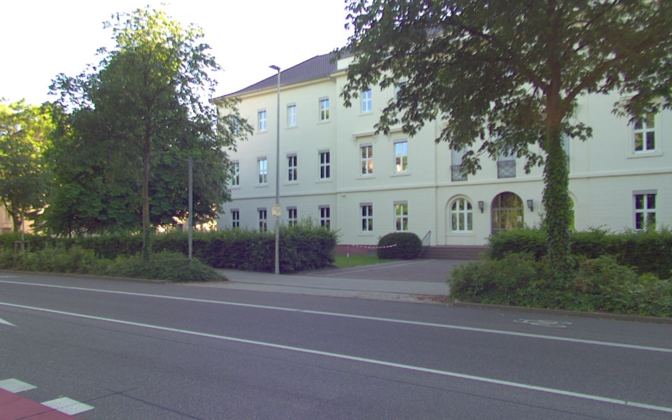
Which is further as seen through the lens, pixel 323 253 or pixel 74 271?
pixel 323 253

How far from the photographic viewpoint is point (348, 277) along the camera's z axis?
22.3 m

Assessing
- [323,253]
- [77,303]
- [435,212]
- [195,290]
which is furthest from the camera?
[435,212]

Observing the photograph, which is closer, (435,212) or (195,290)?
(195,290)

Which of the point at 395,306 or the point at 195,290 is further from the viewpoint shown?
the point at 195,290

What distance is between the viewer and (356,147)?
38872mm

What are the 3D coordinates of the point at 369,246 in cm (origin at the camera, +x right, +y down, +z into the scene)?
(221, 244, 3797)

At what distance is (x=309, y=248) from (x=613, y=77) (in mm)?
14280

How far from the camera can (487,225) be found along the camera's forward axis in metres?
33.9

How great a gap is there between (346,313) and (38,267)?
670 inches

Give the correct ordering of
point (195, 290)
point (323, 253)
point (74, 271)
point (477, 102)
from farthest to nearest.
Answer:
1. point (323, 253)
2. point (74, 271)
3. point (195, 290)
4. point (477, 102)

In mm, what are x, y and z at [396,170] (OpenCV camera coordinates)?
(3959, -2616, 37417)

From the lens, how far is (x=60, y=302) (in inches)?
455

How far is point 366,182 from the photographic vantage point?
3832cm

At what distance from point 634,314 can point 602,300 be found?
2.23 ft

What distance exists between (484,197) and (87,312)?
2777cm

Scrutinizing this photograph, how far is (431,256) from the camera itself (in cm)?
3256

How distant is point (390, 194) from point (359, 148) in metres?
4.06

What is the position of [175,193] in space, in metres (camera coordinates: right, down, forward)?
(-9.88, -1.01, 32.28)

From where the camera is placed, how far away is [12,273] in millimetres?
22200

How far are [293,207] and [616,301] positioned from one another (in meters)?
32.1

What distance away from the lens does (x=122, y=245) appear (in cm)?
2762

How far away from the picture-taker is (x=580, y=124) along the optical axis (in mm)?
14207
